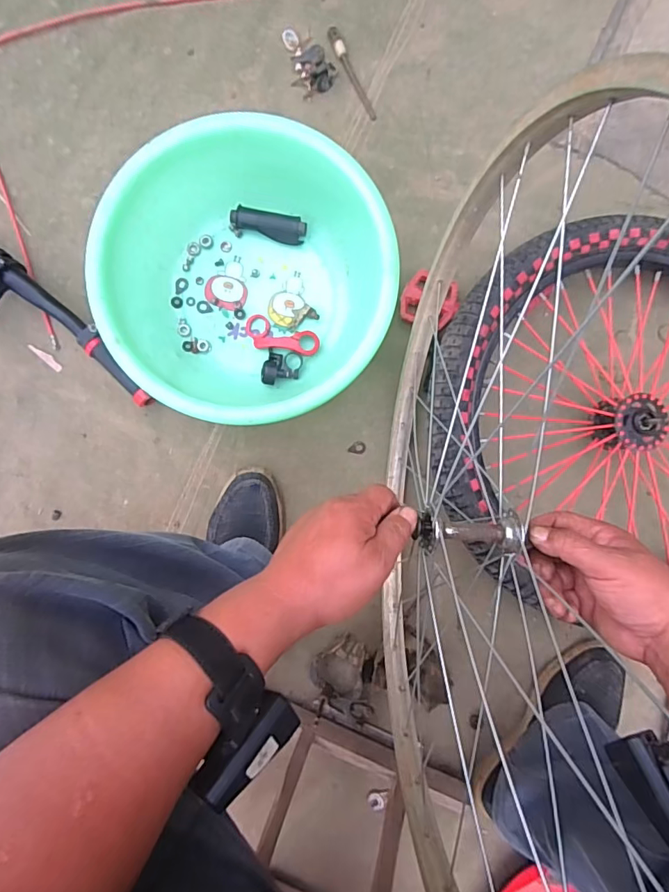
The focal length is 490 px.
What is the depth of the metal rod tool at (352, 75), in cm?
69.7
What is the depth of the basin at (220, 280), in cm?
62.9
